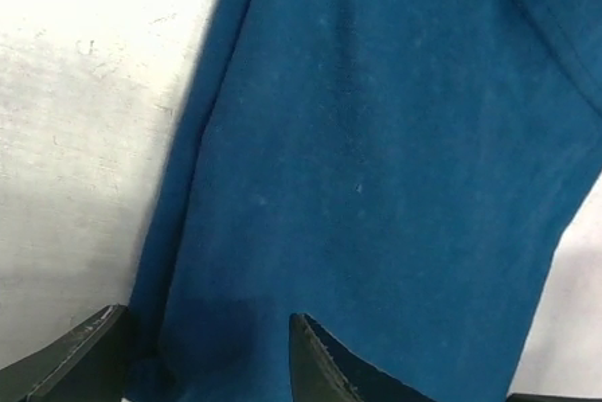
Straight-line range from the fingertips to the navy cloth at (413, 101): eleven centimetres.
